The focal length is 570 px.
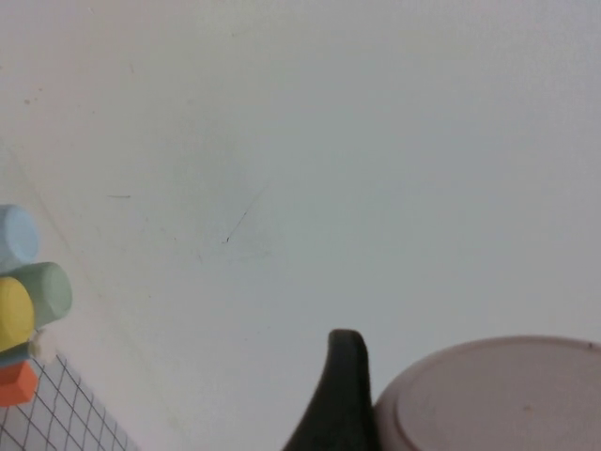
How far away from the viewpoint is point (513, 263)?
84.0 cm

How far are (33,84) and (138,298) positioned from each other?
0.34 meters

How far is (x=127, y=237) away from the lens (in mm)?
762

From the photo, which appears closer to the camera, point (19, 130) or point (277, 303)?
point (19, 130)

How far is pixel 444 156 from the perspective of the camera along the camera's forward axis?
71.3 centimetres

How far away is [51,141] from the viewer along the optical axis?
662 millimetres

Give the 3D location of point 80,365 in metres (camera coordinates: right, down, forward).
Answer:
(-0.357, 0.216, 0.923)

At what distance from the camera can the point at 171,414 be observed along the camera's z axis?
103.6 cm

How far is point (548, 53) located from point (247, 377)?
674mm

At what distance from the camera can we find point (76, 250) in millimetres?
768

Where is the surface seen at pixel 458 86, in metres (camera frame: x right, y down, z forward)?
(0.177, -0.164, 0.652)

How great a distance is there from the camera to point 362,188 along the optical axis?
2.399 ft

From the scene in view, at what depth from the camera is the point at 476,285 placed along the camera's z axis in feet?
2.83

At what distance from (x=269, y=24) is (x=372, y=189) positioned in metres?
0.24

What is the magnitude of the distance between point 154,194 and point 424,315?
1.496 ft

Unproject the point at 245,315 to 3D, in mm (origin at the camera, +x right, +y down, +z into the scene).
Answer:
(-88, 130, 879)

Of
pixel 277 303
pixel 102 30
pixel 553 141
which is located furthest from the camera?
pixel 277 303

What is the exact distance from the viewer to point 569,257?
0.84 metres

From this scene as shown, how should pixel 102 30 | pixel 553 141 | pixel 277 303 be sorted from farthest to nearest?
1. pixel 277 303
2. pixel 553 141
3. pixel 102 30

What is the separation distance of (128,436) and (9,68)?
0.72 metres

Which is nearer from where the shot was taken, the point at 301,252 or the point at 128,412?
the point at 301,252

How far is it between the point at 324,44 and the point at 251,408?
68.8cm
